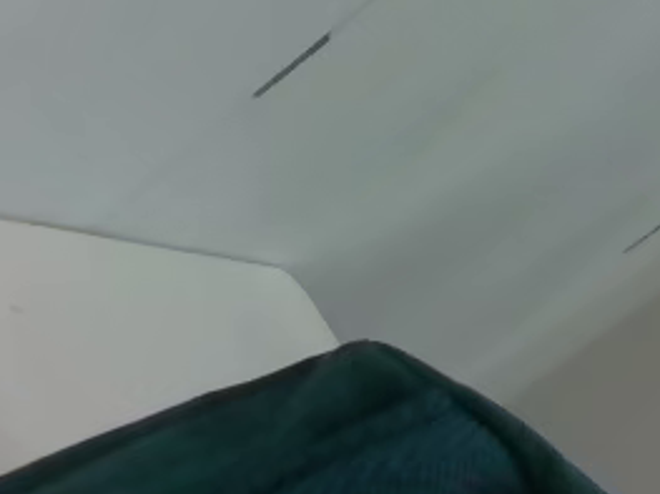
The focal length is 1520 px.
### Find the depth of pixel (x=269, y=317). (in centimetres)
about 83.3 cm

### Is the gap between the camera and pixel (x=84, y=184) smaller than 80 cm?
yes

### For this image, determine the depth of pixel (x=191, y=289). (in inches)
about 30.1 in

